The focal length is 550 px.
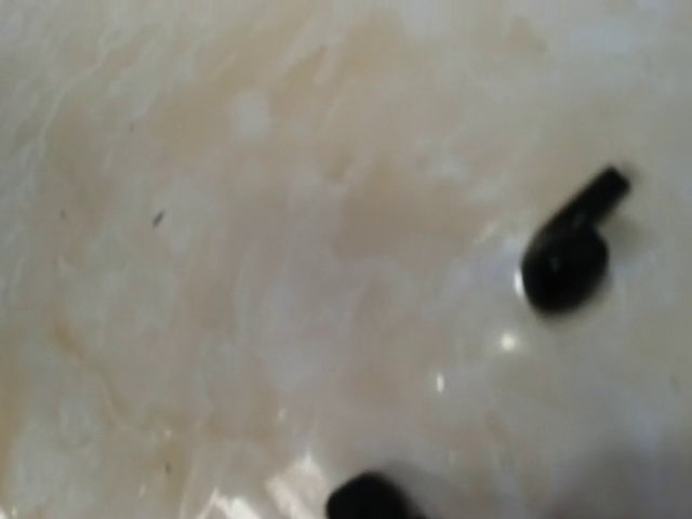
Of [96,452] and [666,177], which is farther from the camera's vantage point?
[96,452]

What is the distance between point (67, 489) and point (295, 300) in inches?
3.50

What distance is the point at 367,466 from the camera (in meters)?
0.11

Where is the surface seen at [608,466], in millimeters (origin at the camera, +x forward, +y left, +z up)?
(89, -48, -37)

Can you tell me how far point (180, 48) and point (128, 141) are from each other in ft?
0.11

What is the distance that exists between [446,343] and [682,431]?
4.7 centimetres

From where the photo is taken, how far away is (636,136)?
10.2 cm

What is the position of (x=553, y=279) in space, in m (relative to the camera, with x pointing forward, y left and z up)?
(0.094, -0.038, -0.003)

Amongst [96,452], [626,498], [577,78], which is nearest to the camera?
[626,498]

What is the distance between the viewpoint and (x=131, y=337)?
14.3 centimetres

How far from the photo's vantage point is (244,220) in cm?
13.6

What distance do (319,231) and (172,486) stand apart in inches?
2.81

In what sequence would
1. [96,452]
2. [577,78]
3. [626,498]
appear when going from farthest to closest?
1. [96,452]
2. [577,78]
3. [626,498]

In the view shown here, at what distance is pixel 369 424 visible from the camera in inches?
4.33

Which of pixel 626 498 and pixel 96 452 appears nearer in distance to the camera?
pixel 626 498

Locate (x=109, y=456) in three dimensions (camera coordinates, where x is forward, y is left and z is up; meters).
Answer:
(0.136, 0.062, -0.053)

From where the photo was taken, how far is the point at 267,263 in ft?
0.43

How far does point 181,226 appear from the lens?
14.5cm

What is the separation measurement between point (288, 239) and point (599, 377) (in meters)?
0.07

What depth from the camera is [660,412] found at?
3.47 inches

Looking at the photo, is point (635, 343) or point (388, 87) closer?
point (635, 343)

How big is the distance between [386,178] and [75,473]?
0.383ft

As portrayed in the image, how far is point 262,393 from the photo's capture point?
4.81 inches
